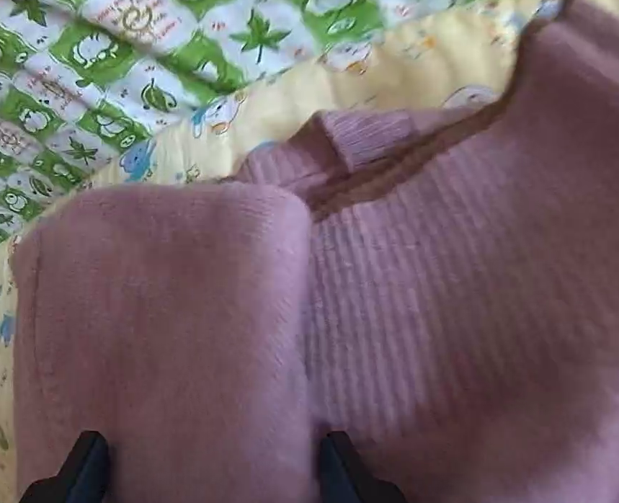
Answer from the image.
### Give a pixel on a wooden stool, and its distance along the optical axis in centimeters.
This image doesn't seem to have a wooden stool in it.

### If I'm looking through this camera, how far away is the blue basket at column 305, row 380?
I don't see the blue basket anywhere in the frame.

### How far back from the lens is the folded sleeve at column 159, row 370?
10.9 cm

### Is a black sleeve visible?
no

